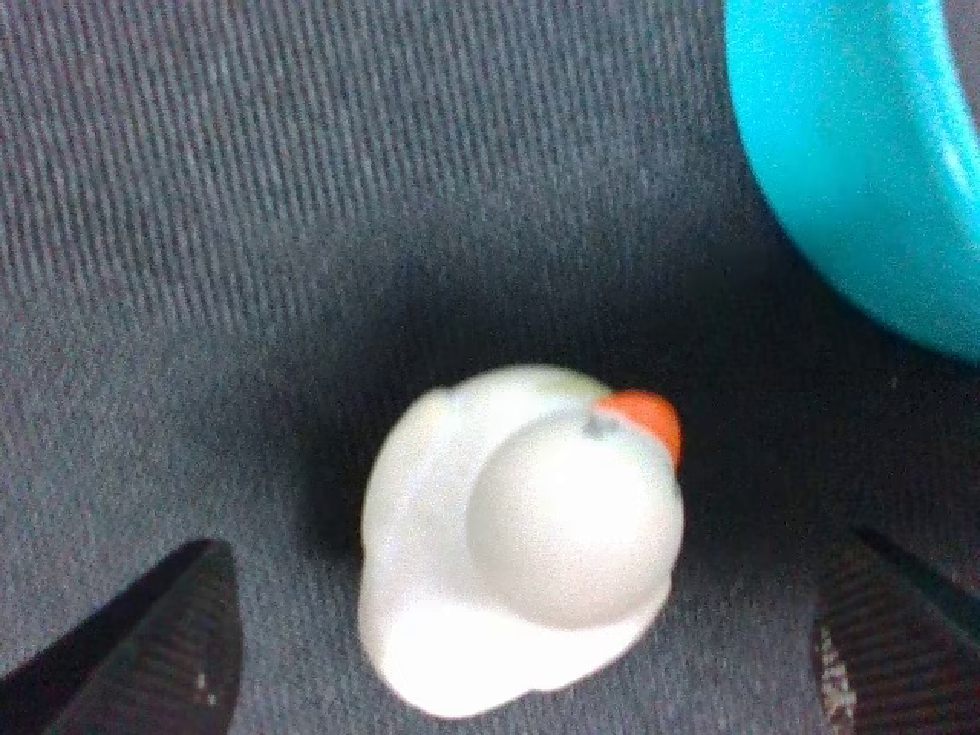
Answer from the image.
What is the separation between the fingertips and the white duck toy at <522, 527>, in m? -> Distance is 0.018 m.
